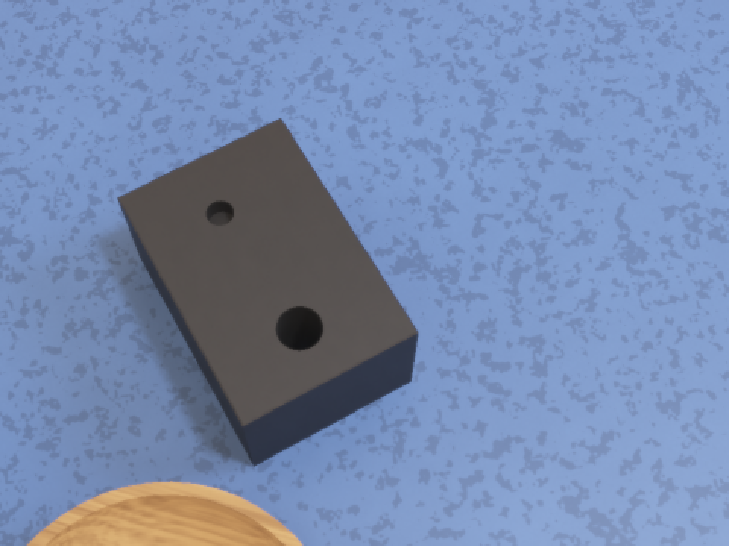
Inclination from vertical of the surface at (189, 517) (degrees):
37
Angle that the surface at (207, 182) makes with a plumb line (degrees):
90
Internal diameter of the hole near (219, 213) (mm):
8
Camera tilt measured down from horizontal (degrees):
66
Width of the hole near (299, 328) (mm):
13
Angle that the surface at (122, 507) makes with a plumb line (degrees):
19
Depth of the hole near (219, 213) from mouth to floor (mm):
7
